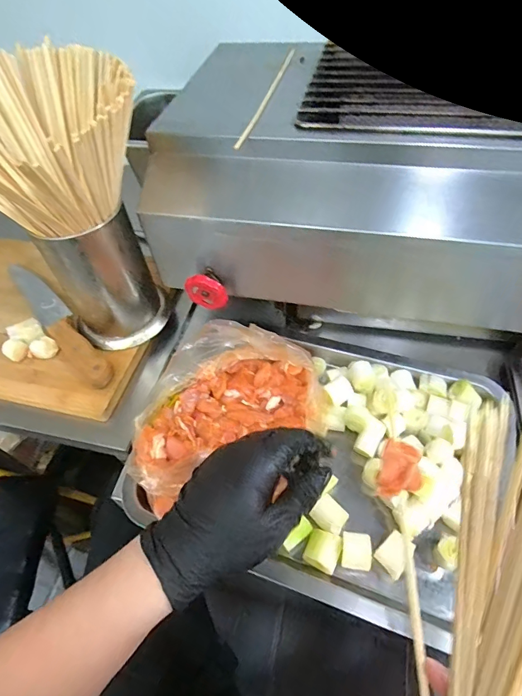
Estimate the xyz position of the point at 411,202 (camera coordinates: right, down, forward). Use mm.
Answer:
(177, -171, 477)

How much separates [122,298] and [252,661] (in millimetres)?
844

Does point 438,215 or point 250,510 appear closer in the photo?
point 250,510

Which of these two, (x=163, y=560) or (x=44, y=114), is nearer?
(x=163, y=560)

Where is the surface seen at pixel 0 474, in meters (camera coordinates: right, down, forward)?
(-0.501, 0.244, 0.782)

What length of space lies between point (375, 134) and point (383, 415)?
0.273 meters

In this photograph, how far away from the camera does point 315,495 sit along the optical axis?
300 mm

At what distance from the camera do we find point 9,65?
1.198 ft

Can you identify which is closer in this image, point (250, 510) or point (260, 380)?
point (250, 510)

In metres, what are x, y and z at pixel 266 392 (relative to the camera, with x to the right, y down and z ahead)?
(0.006, 0.048, 0.437)

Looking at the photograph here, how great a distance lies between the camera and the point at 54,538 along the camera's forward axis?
736 millimetres

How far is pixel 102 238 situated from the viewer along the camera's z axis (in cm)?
41.1

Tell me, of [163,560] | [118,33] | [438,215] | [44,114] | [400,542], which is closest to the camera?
[163,560]

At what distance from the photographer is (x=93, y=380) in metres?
0.456

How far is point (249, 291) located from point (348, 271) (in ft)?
0.424

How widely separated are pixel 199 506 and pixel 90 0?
1.115m

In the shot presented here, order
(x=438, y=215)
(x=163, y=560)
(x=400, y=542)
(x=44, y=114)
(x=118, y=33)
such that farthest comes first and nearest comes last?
(x=118, y=33) > (x=438, y=215) > (x=44, y=114) > (x=400, y=542) > (x=163, y=560)

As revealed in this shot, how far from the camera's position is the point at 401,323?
0.509 m

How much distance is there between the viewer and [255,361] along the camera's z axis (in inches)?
18.65

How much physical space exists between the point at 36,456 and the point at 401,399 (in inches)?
34.65

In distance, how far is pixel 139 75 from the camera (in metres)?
1.080

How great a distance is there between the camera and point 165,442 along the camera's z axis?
1.360 ft

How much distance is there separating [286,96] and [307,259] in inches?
6.70
